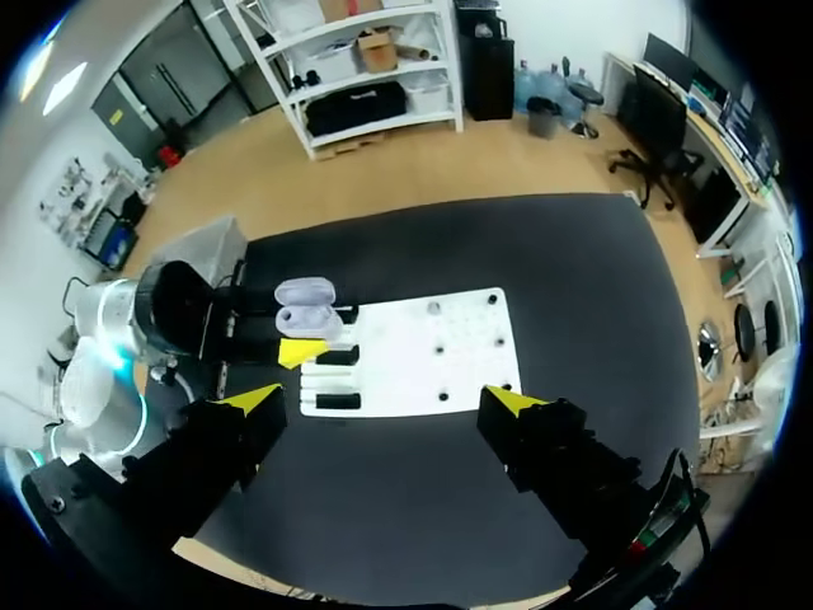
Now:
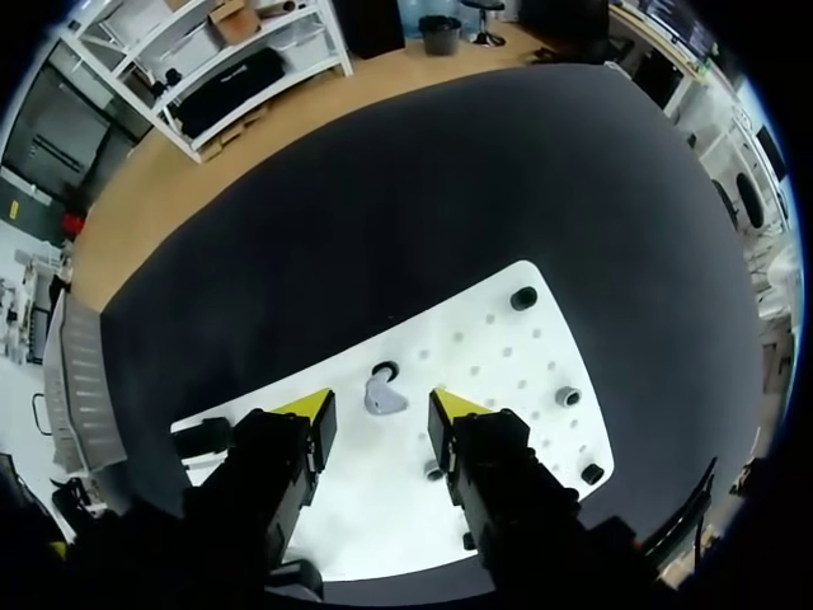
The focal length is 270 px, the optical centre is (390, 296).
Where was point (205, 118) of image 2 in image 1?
[328, 124]
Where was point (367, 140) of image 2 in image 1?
[455, 220]
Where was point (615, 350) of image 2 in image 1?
[532, 338]
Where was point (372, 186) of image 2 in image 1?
[451, 242]
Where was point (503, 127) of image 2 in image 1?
[518, 231]
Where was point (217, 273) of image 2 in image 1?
[368, 252]
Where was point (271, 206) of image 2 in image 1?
[404, 233]
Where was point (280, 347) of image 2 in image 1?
[392, 290]
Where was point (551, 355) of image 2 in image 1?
[497, 324]
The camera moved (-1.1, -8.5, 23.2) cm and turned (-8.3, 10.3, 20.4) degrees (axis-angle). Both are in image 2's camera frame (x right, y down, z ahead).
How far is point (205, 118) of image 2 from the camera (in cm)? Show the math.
Match in image 1: (328, 124)
Lens distortion: too large to triangulate
Estimated depth ≈ 110.1 cm
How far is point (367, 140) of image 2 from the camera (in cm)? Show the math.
Match in image 1: (455, 220)
Lens distortion: too large to triangulate
Estimated depth ≈ 18.1 cm
